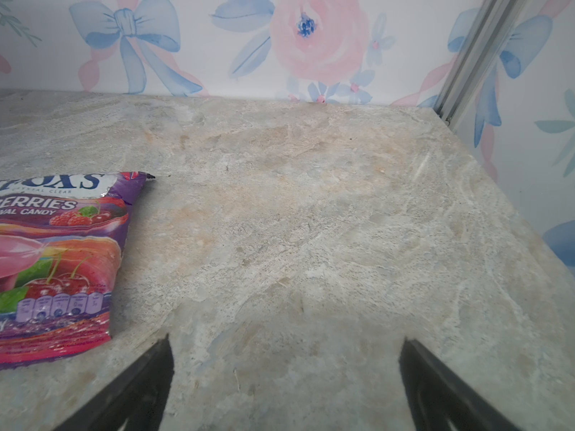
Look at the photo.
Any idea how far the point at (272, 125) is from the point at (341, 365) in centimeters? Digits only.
27.6
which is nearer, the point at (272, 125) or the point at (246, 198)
point at (246, 198)
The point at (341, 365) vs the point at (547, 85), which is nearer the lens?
point at (341, 365)
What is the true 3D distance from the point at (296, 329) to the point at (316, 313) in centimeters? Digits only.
1.8
